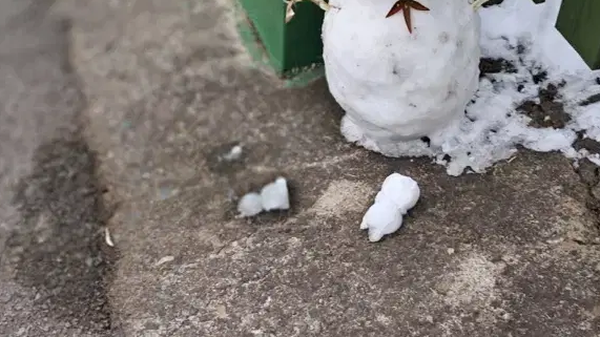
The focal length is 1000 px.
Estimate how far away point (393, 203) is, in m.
2.082
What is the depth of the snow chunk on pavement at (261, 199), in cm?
216.0
